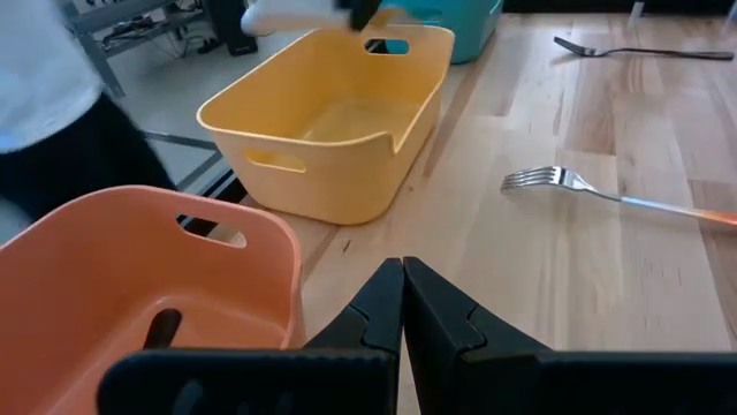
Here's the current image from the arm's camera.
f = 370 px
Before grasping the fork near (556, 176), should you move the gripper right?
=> Yes.
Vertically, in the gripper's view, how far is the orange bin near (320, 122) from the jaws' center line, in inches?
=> up 0.4
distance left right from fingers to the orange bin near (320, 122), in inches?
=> left 2.5
